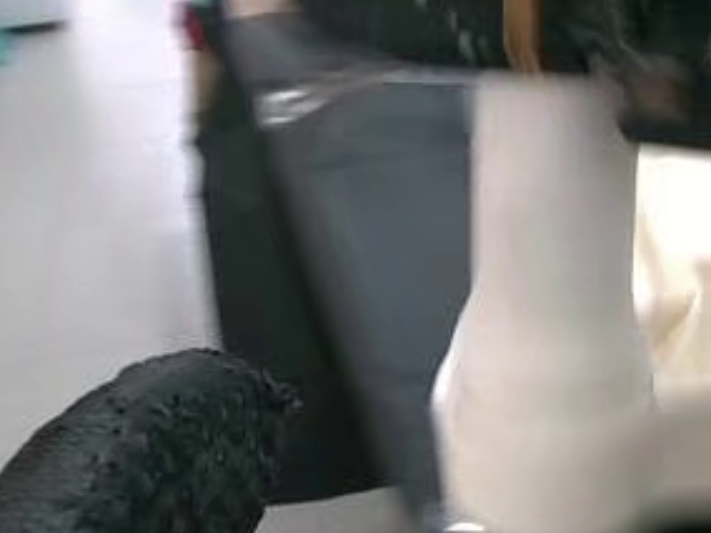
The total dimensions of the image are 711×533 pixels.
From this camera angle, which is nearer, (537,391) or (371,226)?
(537,391)

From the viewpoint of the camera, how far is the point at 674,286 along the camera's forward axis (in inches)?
13.08

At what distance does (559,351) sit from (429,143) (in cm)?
31.3

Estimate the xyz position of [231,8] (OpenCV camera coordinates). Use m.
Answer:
(-0.133, -0.280, 1.138)

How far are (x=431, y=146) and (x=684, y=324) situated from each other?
9.63 inches

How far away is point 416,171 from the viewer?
0.51 metres

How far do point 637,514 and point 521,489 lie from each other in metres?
0.03

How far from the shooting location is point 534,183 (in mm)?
218

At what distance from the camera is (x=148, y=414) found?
8.2 centimetres

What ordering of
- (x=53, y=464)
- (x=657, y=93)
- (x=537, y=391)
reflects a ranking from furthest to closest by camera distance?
(x=537, y=391), (x=657, y=93), (x=53, y=464)

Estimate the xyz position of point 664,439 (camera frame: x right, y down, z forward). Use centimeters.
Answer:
(8.1, 4.6, 25.8)

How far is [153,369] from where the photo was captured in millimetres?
90

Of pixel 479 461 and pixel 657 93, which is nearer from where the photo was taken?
pixel 657 93

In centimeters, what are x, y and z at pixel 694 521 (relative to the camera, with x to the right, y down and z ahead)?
(9.3, 7.0, 26.8)

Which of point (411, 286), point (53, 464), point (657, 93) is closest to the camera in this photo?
point (53, 464)

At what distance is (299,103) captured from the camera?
2.047 ft

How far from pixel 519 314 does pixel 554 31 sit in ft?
0.26

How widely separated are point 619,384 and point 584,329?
19 millimetres

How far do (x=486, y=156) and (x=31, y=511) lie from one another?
17.0cm

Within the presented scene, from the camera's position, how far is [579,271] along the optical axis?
0.754 ft

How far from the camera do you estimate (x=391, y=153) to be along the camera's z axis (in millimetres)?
536

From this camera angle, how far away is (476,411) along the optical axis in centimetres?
25.7
